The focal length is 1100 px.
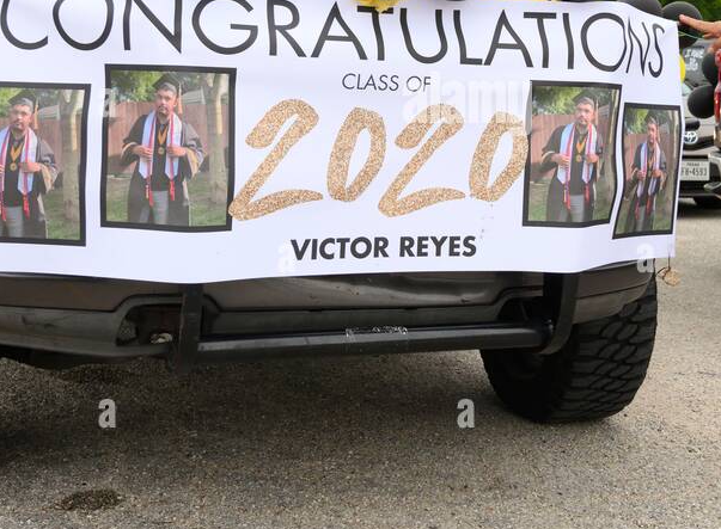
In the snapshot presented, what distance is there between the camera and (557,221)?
2700 mm

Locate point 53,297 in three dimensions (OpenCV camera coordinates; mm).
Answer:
(-673, 69, 2531)

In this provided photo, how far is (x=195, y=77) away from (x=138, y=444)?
138 centimetres

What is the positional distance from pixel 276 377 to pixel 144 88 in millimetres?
1838

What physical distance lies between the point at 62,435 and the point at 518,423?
142 cm

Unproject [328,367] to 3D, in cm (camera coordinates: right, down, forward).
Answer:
(-12, 38, 423)

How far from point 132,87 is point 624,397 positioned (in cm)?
186

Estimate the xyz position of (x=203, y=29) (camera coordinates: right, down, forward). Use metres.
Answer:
(-0.35, -0.52, 2.45)

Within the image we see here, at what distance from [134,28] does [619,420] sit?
6.95ft

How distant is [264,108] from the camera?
247cm

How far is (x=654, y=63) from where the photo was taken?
112 inches

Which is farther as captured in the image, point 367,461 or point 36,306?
point 367,461

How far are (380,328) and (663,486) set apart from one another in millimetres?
1039

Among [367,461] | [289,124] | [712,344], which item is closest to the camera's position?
[289,124]

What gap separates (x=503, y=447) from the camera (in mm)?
3429

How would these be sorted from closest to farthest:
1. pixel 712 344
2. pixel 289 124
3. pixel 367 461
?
pixel 289 124 < pixel 367 461 < pixel 712 344

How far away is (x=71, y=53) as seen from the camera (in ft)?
7.94

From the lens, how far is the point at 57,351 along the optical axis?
8.53 ft

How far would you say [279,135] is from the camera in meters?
2.49

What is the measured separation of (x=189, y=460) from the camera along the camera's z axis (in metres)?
3.29

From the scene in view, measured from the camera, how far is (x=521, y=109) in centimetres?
263

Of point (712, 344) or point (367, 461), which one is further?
point (712, 344)
